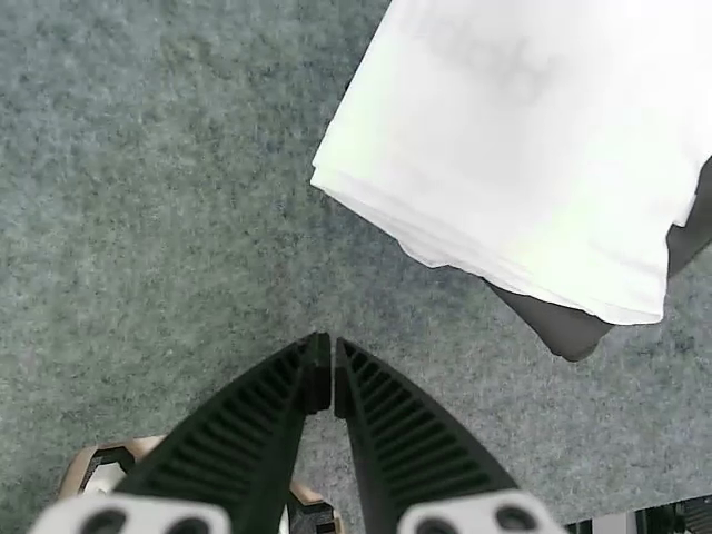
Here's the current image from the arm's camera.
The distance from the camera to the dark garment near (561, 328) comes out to 21.4 centimeters.
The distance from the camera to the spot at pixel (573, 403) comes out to 28.9 centimeters.
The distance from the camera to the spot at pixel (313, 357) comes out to 12.2 centimeters.
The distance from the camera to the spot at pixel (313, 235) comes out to 24.8 centimeters.
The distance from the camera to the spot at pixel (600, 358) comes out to 28.7 centimeters.
